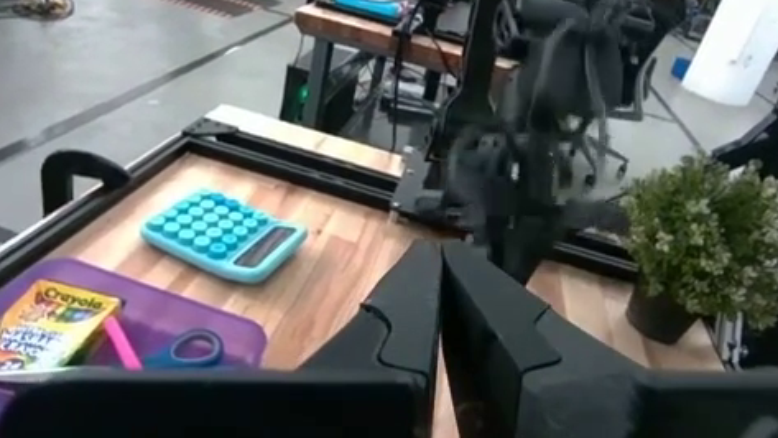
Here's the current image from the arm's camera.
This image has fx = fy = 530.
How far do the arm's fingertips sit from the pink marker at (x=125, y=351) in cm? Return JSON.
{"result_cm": 41.7}
